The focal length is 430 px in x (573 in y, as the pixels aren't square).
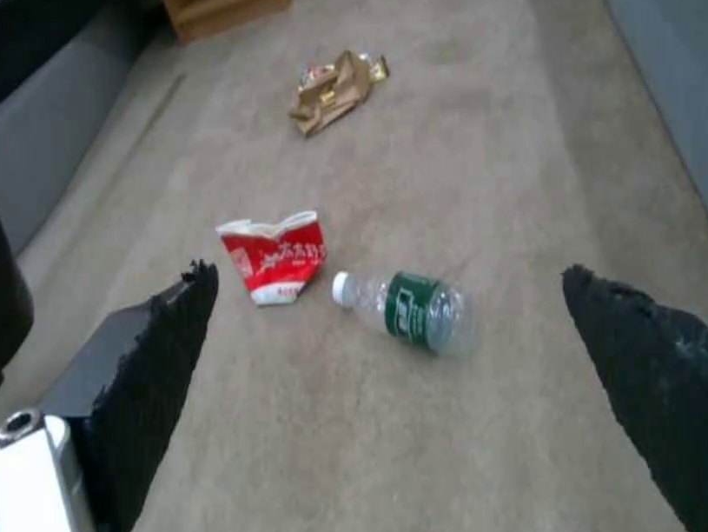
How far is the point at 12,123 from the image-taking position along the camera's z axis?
94.9 cm

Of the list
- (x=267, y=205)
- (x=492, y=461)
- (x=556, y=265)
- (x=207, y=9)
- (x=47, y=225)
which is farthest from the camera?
(x=207, y=9)

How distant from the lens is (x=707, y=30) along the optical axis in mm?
430

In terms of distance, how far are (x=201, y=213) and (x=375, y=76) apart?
0.410 meters

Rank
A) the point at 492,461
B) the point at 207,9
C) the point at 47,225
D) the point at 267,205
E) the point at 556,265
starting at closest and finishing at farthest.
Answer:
the point at 492,461
the point at 556,265
the point at 267,205
the point at 47,225
the point at 207,9

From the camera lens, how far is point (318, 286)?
1.962 ft

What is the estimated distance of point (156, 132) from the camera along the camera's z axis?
1.100 meters

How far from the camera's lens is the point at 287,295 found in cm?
59.3

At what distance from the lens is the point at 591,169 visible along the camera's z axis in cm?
56.9

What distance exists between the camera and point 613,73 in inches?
26.47

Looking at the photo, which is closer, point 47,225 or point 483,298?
point 483,298

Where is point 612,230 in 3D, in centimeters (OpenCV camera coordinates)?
(30.9, -3.1, 50.3)

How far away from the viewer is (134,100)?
128.7 cm

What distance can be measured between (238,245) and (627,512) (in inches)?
19.94

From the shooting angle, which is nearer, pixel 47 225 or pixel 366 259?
pixel 366 259

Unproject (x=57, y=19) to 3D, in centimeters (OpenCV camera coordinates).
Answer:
(-77.3, -48.2, 111.6)

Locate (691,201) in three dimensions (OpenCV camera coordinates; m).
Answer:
(0.394, -0.057, 0.491)

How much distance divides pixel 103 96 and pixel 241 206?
2.620 ft

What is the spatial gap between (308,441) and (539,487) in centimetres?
23.4

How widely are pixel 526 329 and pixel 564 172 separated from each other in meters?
0.216

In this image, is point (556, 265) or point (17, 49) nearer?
point (556, 265)

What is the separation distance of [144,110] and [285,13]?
18.74 inches

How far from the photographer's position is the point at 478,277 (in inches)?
20.59
